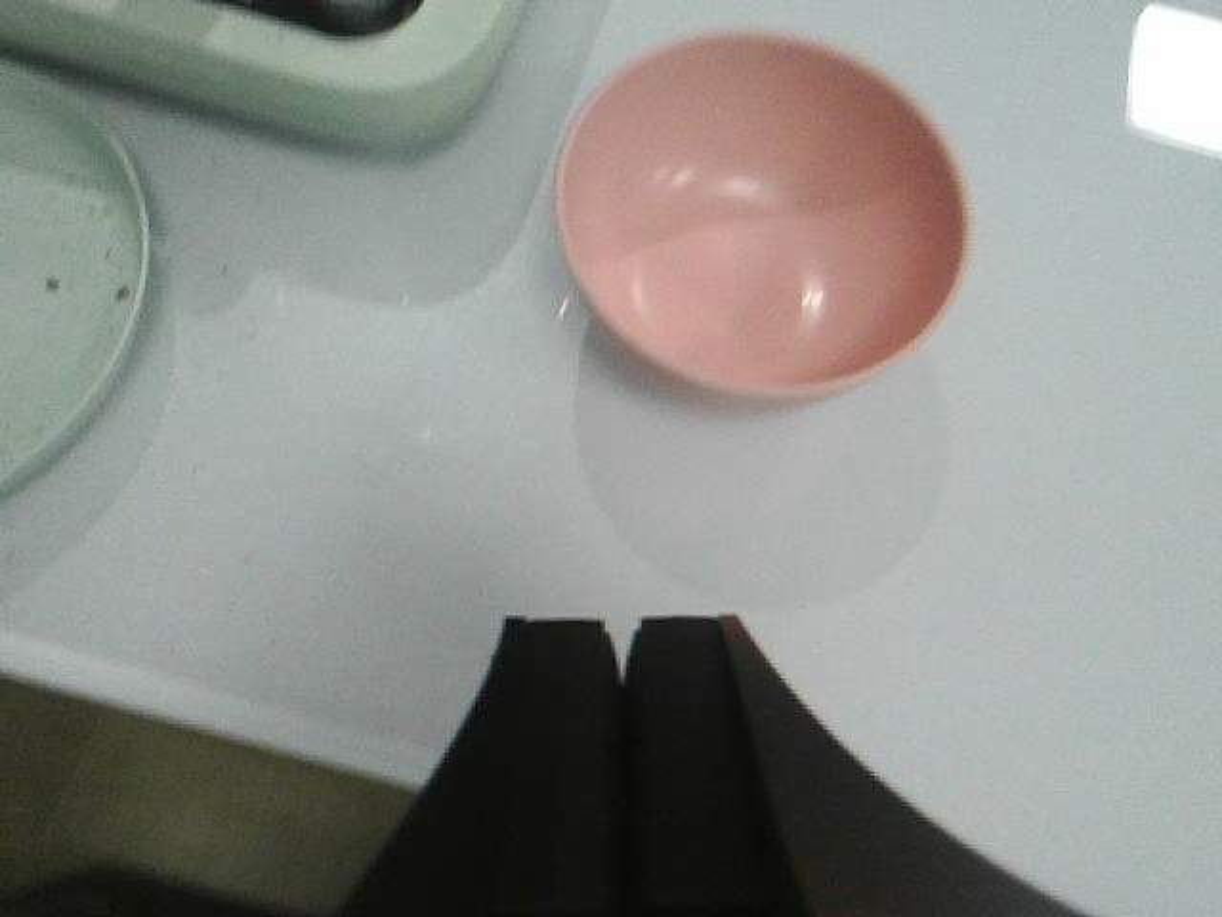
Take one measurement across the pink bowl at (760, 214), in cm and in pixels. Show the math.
Physical span ≈ 13.4 cm
Opposite edges: (558, 215), (965, 215)
Span in the image = 965 − 558 = 407 px
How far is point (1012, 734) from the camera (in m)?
0.31
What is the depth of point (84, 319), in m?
0.33
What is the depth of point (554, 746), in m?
0.09
